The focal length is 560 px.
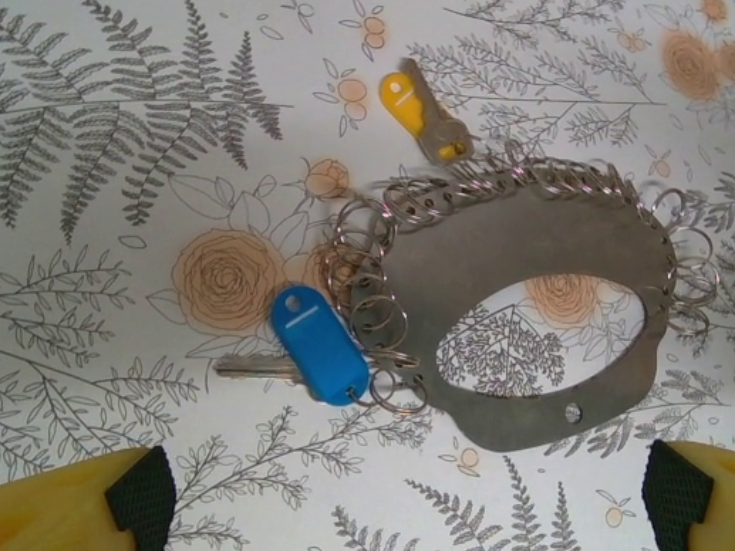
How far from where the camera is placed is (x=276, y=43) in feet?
0.774

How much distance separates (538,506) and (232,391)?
13.2 cm

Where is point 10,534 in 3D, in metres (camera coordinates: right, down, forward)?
(-0.047, 0.034, 0.076)

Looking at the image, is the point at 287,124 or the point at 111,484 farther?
the point at 287,124

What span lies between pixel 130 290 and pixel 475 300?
5.31 inches

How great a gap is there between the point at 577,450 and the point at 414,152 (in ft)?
0.486

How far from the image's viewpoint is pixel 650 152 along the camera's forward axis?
28.7cm

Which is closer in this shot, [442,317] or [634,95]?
[442,317]

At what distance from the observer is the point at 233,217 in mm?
214

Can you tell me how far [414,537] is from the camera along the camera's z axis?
0.207 meters

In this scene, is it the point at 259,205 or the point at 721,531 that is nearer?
the point at 721,531

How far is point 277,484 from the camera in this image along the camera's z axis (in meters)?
0.197

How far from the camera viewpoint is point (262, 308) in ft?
0.687

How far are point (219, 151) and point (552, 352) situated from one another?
164 mm

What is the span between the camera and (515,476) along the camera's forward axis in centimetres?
22.4

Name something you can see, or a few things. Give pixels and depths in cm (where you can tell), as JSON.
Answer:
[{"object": "blue key", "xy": [319, 342], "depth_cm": 20.8}, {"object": "yellow key", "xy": [407, 100], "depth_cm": 24.7}, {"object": "keyring", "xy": [506, 242]}]

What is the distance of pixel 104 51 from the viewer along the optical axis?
21.4 cm

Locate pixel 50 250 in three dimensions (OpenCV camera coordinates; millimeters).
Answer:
(-108, -9, 193)
